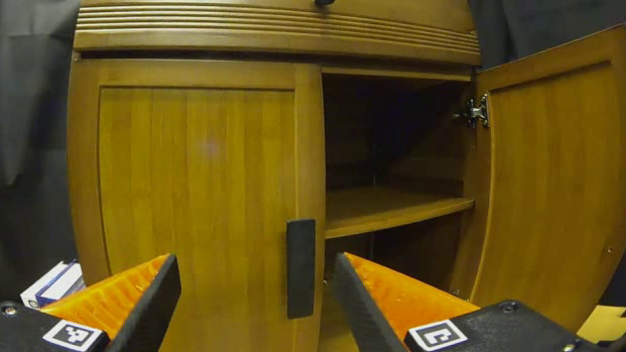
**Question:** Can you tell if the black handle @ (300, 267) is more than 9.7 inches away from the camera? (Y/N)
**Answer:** Y

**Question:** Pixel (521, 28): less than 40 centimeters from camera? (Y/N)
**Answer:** N

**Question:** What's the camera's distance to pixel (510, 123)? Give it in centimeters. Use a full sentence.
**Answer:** In this image, the depth of pixel (510, 123) is roughly 39.6 centimeters.

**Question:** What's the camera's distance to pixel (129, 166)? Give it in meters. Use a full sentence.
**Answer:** The estimated depth of pixel (129, 166) from the camera is 0.282 meters.

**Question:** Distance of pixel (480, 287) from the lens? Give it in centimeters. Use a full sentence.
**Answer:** The depth of pixel (480, 287) is 46.9 centimeters.

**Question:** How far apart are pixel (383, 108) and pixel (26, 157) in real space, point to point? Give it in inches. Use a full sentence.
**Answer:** Pixel (383, 108) and pixel (26, 157) are 31.9 inches apart.

